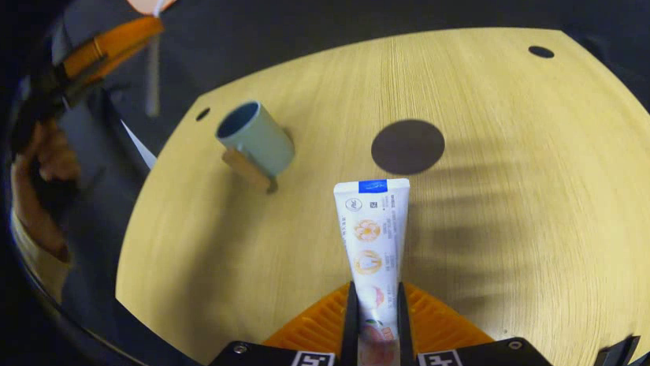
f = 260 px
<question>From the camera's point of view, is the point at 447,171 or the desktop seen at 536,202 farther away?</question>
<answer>The point at 447,171</answer>
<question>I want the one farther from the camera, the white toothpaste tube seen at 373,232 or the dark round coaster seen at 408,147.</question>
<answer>The dark round coaster</answer>
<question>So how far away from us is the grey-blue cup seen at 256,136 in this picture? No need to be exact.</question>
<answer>Roughly 11 inches</answer>
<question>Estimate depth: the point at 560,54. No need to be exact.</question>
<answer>Roughly 10 inches</answer>
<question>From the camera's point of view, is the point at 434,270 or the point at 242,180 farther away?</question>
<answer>The point at 242,180</answer>
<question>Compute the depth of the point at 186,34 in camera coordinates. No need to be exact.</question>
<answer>Roughly 19 inches</answer>
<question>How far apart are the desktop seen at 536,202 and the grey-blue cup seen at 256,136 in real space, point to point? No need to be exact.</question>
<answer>Roughly 13 inches</answer>
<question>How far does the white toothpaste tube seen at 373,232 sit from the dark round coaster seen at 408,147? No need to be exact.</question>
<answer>Roughly 8 inches</answer>
